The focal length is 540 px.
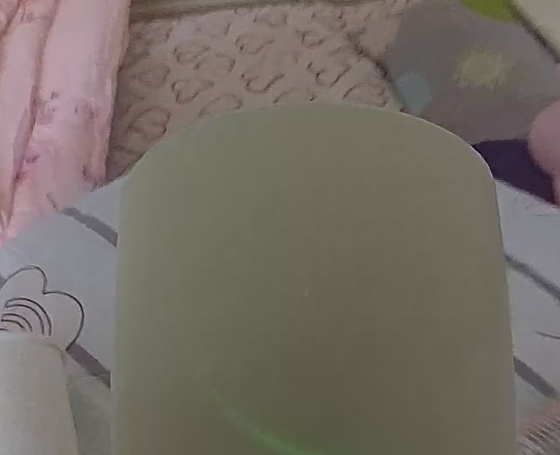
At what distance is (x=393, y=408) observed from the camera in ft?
0.230

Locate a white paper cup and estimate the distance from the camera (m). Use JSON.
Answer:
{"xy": [2, 440], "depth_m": 0.161}

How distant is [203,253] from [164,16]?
1.867 meters

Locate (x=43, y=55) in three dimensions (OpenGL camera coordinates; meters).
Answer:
(-0.419, 0.323, -0.862)

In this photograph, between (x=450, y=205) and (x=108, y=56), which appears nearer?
(x=450, y=205)

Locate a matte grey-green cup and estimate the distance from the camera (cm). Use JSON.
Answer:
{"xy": [313, 421], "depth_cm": 6.9}

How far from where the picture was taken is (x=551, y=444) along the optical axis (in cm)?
15.9

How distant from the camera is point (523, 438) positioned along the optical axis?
168 mm

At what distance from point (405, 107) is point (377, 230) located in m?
1.049

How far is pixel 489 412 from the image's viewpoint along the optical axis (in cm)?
7.7

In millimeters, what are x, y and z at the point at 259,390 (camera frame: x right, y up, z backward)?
(-3, -22, -71)

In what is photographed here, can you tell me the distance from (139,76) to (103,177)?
0.472 meters

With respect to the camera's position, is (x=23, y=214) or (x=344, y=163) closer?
(x=344, y=163)

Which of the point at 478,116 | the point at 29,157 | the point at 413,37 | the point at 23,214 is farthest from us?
the point at 413,37

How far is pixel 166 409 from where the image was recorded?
0.076 meters

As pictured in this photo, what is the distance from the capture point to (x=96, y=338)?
0.249 metres

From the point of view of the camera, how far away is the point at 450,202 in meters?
0.083

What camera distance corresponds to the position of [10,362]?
177 mm
